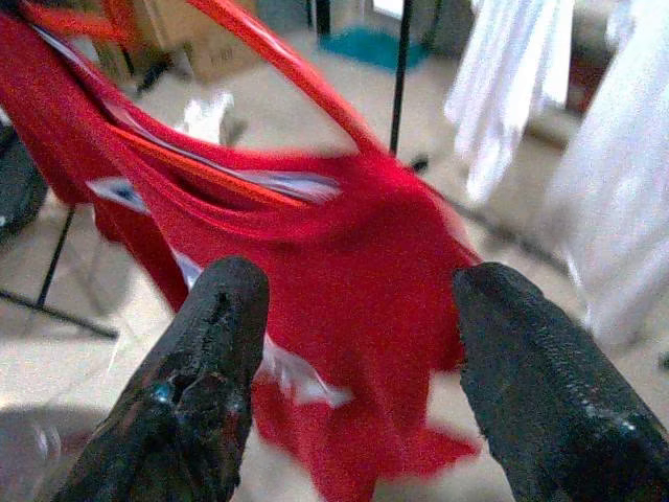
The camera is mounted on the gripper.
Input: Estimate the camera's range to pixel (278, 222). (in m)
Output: 0.188 m
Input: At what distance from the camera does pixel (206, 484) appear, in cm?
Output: 6.2 cm
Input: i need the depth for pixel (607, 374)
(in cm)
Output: 6.2 cm
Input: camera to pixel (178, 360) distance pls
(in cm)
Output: 6.3 cm
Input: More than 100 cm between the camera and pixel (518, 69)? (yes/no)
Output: no
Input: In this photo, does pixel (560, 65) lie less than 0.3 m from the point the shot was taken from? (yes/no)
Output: no
